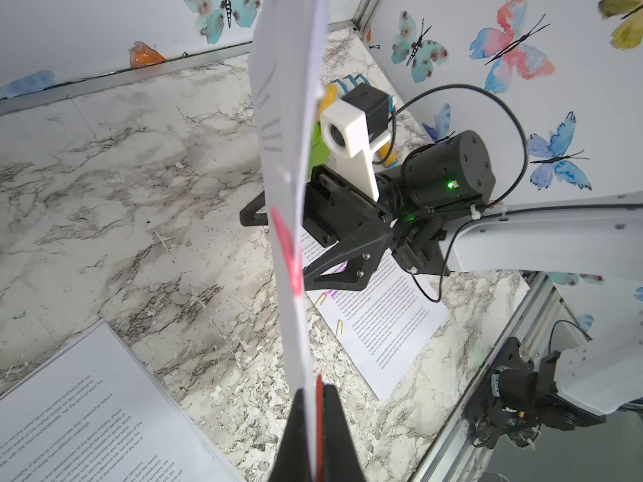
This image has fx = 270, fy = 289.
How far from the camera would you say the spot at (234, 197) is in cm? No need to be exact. 42
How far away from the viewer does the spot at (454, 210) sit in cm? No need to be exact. 27
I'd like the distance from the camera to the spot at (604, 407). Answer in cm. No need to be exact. 32
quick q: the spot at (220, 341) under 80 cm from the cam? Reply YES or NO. YES
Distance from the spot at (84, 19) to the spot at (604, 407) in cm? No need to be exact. 78
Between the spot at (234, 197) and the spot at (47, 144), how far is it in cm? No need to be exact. 24
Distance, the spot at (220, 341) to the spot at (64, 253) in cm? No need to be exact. 21
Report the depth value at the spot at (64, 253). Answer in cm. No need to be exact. 31
